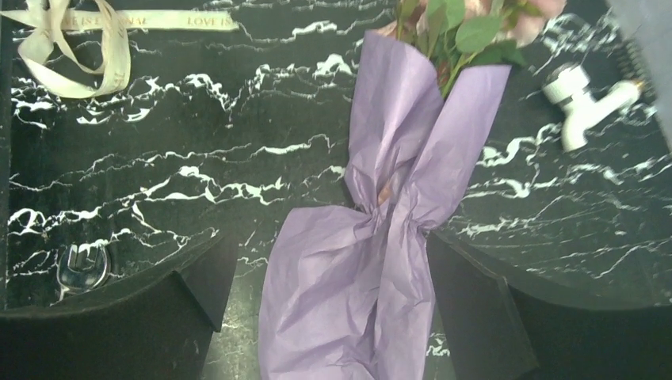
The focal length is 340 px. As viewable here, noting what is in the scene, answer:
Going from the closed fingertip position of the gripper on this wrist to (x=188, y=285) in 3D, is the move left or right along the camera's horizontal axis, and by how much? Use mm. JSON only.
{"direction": "left", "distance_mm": 35}

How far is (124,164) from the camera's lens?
359 millimetres

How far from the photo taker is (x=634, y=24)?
391 mm

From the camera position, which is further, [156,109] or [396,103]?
[156,109]

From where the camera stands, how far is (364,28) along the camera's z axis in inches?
15.73

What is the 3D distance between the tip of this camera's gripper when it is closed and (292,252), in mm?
149

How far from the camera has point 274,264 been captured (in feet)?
0.978

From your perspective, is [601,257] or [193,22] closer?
[601,257]

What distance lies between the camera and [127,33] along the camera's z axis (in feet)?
1.296

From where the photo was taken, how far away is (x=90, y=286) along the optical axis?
322mm

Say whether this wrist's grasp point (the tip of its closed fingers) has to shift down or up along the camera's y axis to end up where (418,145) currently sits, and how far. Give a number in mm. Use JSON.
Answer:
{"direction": "up", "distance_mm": 62}

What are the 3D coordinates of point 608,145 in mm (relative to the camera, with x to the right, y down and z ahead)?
(297, -53, 371)

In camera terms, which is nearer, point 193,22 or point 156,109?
point 156,109

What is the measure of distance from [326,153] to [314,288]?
144 mm

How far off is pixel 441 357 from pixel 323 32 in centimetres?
36.6

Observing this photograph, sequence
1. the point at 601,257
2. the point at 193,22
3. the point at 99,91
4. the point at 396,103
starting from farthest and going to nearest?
1. the point at 193,22
2. the point at 99,91
3. the point at 601,257
4. the point at 396,103

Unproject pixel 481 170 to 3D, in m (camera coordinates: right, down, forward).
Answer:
(0.153, -0.024, 0.362)

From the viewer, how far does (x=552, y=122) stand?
0.376 m

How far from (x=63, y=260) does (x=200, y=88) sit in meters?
0.220

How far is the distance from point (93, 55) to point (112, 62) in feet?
0.132

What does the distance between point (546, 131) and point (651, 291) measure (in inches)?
7.40

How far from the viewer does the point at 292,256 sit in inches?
11.37

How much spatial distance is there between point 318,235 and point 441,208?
4.43 inches

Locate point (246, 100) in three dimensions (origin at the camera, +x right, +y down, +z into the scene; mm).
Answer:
(-99, -103, 378)

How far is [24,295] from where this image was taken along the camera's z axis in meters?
0.328

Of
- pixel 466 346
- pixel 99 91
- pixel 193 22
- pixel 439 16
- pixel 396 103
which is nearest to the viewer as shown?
pixel 466 346

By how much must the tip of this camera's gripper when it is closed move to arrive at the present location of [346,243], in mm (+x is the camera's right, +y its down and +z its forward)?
(16, 24, 140)
